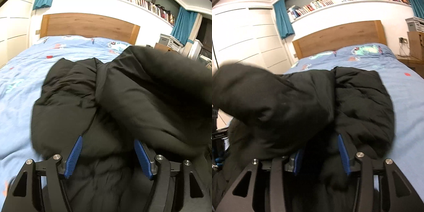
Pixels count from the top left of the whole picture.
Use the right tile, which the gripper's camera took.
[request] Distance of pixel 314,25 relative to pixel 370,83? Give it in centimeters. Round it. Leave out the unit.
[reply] 174
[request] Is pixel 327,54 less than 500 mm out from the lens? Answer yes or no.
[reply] no
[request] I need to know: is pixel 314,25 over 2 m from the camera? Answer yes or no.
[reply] no
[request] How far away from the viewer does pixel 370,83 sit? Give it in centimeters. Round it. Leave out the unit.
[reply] 20
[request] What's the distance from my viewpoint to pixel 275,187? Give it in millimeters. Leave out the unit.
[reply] 42
